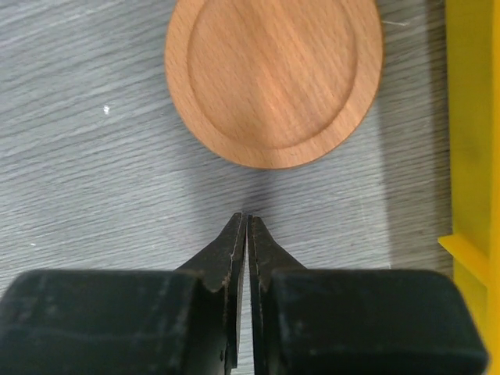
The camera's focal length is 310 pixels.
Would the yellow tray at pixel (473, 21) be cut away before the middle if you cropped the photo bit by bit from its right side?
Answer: yes
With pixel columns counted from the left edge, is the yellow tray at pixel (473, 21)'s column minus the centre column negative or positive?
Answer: positive
